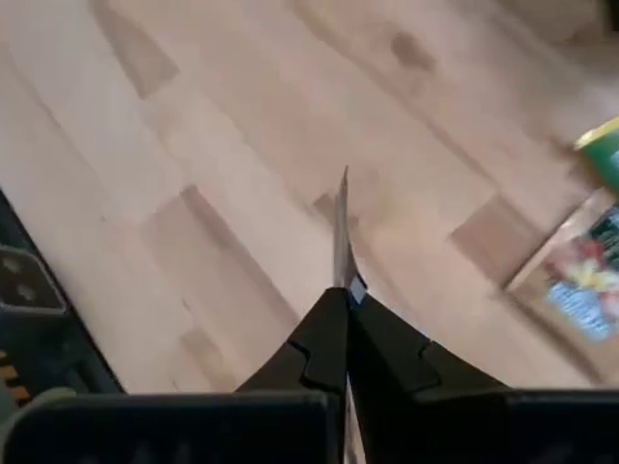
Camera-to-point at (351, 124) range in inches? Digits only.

9.7

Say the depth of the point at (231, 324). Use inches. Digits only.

8.6

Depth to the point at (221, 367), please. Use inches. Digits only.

8.3

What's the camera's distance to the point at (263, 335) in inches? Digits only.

8.5

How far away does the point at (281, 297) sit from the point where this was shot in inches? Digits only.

8.7

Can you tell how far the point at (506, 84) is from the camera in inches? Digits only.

9.7

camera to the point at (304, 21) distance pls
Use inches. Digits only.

10.7

